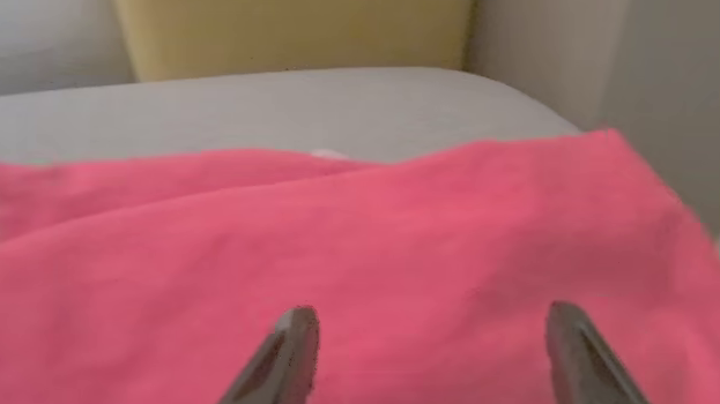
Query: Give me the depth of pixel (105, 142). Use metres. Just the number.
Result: 0.307
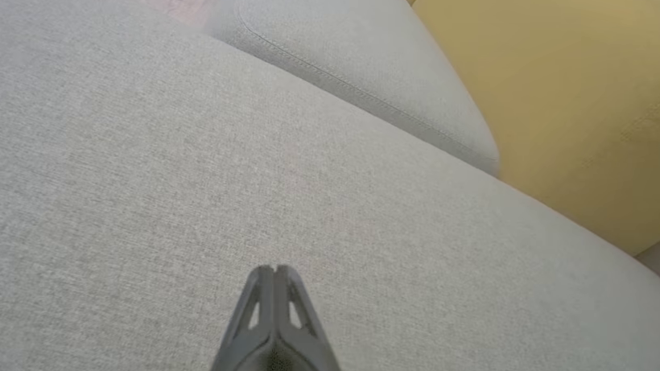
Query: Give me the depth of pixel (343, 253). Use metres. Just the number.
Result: 0.250
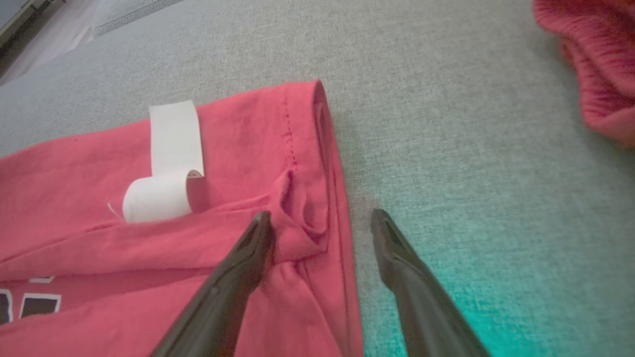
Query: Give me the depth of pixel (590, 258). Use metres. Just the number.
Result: 0.077
